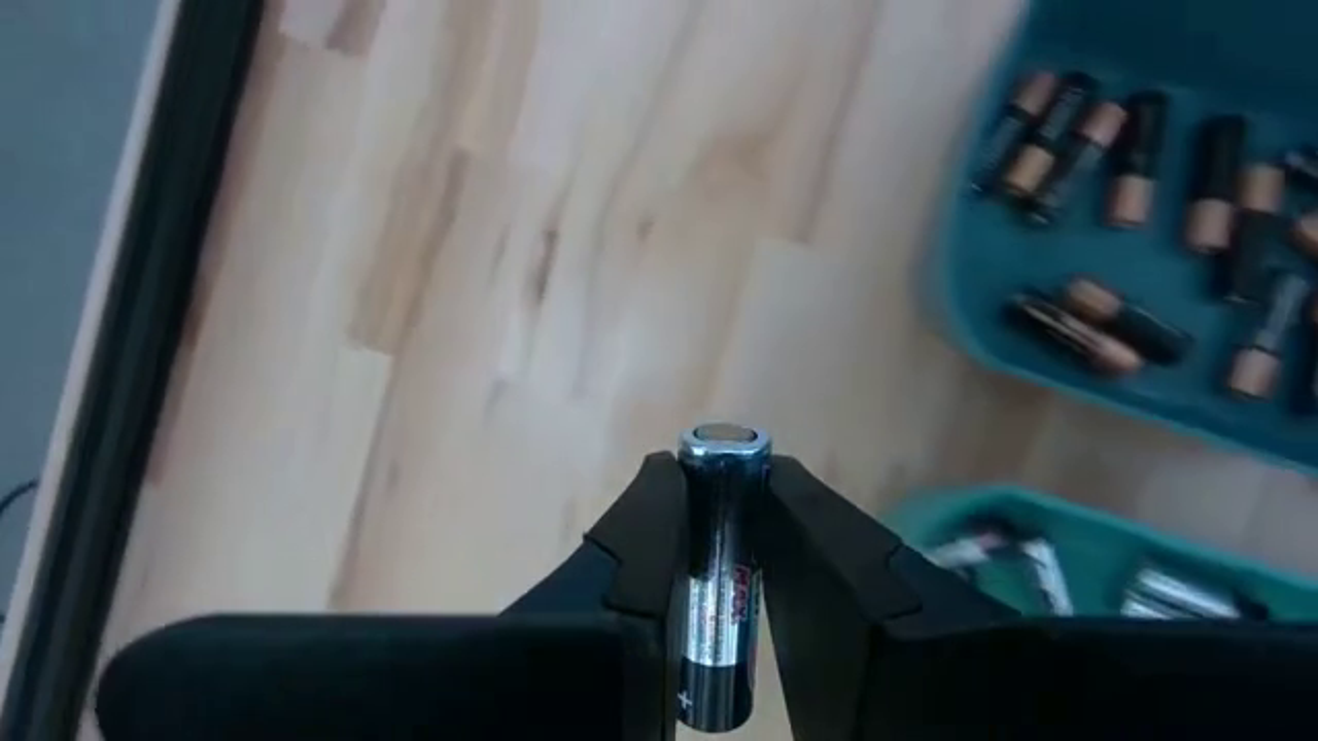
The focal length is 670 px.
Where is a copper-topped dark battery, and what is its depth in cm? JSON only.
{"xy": [1220, 145], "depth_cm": 24.4}
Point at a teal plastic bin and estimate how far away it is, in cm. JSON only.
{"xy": [1220, 52], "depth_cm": 22.9}
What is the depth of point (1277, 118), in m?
0.244
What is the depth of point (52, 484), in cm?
27.4
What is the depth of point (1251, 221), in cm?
24.2
